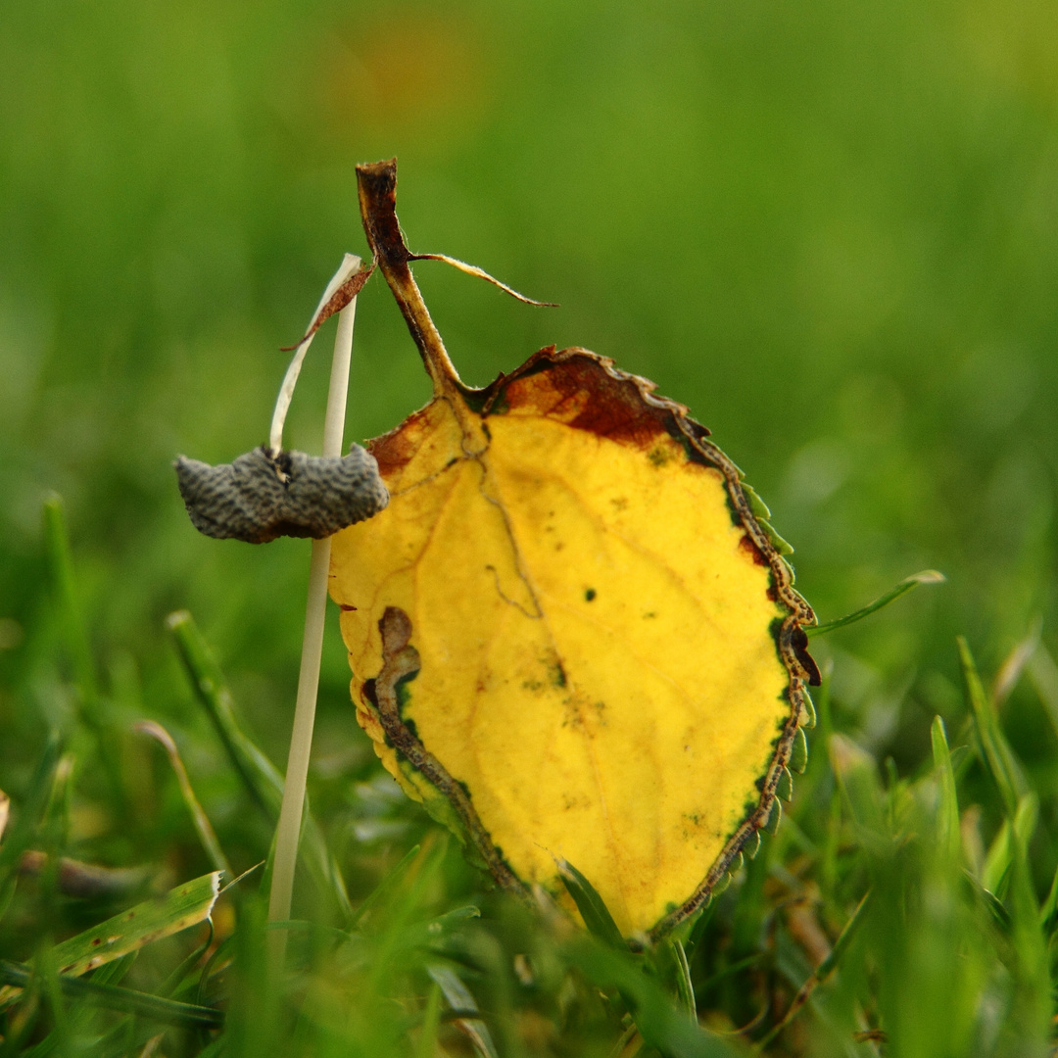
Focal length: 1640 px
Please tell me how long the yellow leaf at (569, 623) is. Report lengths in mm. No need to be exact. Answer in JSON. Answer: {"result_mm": 56}
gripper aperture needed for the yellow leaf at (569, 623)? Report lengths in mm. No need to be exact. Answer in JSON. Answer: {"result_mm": 31}
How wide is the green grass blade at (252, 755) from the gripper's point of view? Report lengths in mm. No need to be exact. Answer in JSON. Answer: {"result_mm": 3}
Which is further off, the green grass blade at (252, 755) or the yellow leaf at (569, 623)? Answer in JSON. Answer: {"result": "green grass blade"}
